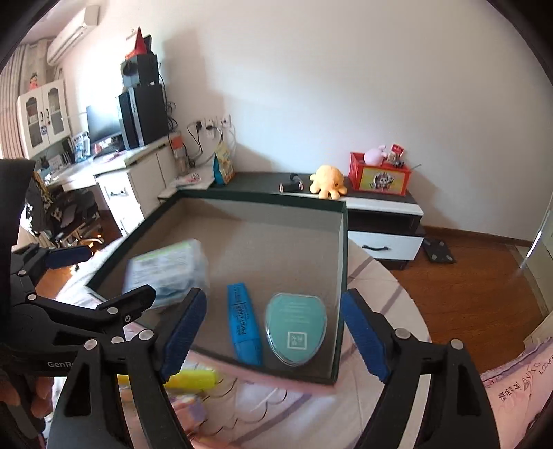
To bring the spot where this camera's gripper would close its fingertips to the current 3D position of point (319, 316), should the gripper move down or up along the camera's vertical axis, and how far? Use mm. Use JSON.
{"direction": "down", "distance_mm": 33}

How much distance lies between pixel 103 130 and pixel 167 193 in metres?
0.872

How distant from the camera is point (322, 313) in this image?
175 mm

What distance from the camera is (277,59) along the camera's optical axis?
34.88 inches

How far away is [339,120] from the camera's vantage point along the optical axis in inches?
41.75

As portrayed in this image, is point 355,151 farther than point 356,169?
Yes

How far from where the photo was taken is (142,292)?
126 millimetres

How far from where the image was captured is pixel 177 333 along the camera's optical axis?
73 mm

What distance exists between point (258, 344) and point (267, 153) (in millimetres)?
1246

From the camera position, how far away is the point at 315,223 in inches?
12.49

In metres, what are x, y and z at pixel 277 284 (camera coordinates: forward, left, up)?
(0.249, -0.005, -0.057)

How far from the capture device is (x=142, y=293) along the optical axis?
0.126 m

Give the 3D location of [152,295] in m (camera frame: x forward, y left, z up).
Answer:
(0.137, 0.090, -0.044)

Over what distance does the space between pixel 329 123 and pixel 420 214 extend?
2.357 feet

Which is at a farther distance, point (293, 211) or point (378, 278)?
point (293, 211)

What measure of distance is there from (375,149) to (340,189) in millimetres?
324

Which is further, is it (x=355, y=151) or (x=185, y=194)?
(x=355, y=151)

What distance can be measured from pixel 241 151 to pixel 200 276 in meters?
1.226

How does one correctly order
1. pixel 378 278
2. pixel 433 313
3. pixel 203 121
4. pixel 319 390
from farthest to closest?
pixel 203 121, pixel 433 313, pixel 378 278, pixel 319 390

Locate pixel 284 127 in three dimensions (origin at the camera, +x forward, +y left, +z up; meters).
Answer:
(1.147, -0.069, 0.644)

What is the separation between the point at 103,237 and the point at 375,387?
219.9 cm

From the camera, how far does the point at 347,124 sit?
106.5cm

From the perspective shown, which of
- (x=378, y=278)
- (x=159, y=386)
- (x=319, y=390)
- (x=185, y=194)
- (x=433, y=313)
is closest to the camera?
(x=159, y=386)

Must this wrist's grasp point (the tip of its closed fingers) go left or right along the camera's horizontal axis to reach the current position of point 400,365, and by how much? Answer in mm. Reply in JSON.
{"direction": "right", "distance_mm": 43}

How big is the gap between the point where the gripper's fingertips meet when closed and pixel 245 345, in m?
0.082

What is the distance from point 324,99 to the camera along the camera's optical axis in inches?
39.44

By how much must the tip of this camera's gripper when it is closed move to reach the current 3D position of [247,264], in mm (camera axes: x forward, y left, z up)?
(147, 34, 0)
